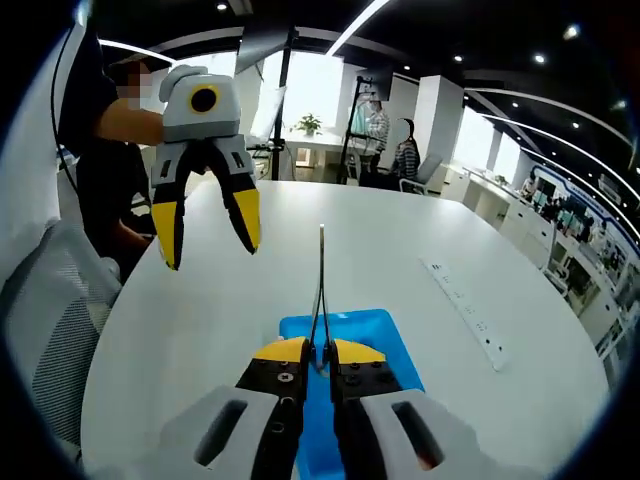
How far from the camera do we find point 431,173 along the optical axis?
187.0 centimetres

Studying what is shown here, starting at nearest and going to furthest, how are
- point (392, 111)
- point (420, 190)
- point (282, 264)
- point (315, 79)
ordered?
point (282, 264) → point (420, 190) → point (315, 79) → point (392, 111)

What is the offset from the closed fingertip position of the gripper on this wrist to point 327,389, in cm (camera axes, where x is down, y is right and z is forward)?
(9.1, 0.2, 6.0)

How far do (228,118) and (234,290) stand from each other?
0.23 m

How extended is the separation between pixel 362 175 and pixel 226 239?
2.02 m

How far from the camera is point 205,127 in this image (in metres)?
0.15

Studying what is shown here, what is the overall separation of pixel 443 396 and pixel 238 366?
0.807 ft

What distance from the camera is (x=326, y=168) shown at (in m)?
2.83

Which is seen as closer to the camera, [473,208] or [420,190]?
[420,190]

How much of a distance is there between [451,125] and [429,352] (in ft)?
15.18

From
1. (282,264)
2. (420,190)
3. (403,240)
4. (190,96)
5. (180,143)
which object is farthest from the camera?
(420,190)

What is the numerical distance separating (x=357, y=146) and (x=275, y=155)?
142.1cm

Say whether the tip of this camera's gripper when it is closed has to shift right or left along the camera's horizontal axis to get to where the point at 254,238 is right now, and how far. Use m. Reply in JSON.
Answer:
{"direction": "left", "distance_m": 0.051}

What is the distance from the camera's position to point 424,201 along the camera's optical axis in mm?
799

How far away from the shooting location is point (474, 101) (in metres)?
3.11

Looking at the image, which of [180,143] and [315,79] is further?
[315,79]

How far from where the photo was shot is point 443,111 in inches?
118.37

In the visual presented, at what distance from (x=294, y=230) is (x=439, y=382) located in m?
0.39

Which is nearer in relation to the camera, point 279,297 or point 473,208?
point 279,297

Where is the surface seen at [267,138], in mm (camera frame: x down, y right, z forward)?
(-411, -209, 729)

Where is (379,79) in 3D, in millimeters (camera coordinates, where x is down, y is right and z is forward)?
(-1407, 495, 1347)

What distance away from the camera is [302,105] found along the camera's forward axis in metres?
3.46

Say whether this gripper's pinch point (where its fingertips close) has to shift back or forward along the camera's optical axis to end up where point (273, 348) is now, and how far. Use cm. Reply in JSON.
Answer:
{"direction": "back", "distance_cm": 3.4}

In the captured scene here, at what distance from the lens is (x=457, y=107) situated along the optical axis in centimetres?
296.1

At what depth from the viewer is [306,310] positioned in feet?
0.91

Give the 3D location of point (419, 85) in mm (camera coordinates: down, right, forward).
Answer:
(-3556, 2192, 3347)

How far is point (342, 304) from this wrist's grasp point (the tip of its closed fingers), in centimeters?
17.4
